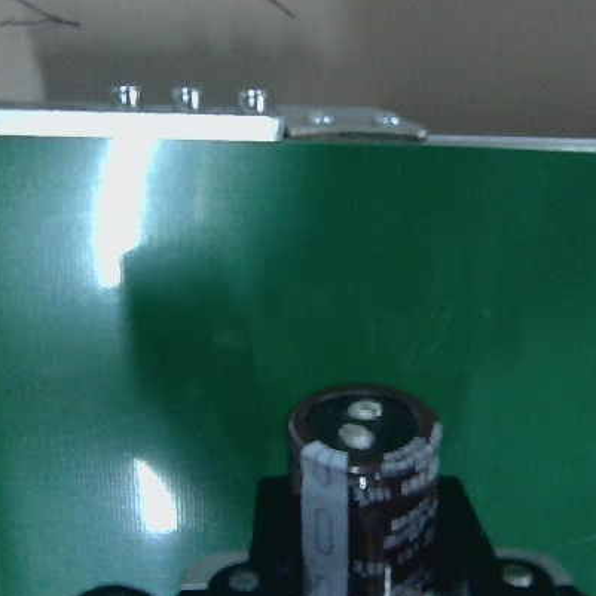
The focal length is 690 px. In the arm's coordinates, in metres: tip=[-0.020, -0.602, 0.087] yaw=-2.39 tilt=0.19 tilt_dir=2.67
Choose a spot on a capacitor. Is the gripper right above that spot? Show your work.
Capacitor: at (364, 440)
Going straight down, the gripper lands at: (357, 519)
Offset right in the image ≈ -0.001 m
Offset up in the image ≈ 0.031 m
Image right, in the arm's axes = (cos(yaw), sin(yaw)) = (cos(-2.39), sin(-2.39)) = (-0.731, -0.683)
Image up, in the arm's axes = (-sin(yaw), cos(yaw)) = (0.683, -0.731)
Move = offset right × image right + offset up × image up = -0.001 × (-0.731, -0.683) + 0.031 × (0.683, -0.731) = (0.022, -0.022) m
New position = tip + move = (-0.020, -0.602) + (0.022, -0.022) = (0.002, -0.624) m
Distance to move = √(0.022² + (-0.022)²) = 0.031 m
Lined up (within 0.02 m)? 0.031 ≥ 0.02, so no
